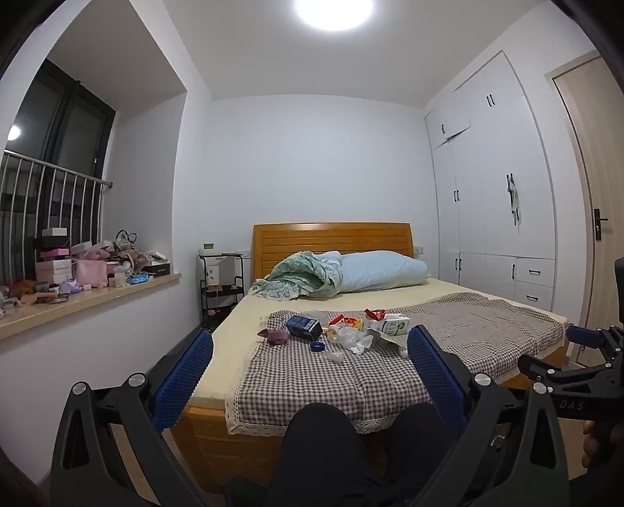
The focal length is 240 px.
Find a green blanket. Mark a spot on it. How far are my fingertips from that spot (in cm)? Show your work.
Where the fingertips would meet: pixel (308, 324), depth ≈ 13.1 cm
Green blanket: pixel (306, 273), depth ≈ 165.4 cm
Forward = object depth - fingertip depth = 165.4 - 13.1 = 152.3 cm
Right of the fingertips ≈ -1.8 cm
Down from the fingertips ≈ 4.5 cm
Total distance = √(forward² + right² + down²) = √(152.3² + (-1.8)² + 4.5²) = 152.4 cm
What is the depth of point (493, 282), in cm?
174.4
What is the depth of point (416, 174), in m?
2.632
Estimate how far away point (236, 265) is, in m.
2.419
